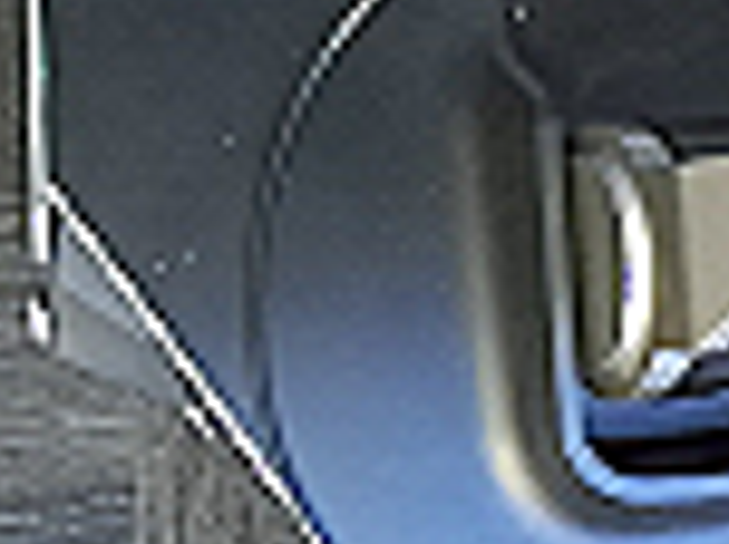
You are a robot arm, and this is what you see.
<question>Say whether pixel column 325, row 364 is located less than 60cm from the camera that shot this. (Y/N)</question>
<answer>Y</answer>
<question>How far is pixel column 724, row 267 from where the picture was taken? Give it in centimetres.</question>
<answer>30.7</answer>
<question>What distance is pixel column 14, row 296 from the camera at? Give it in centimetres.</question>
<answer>67.5</answer>
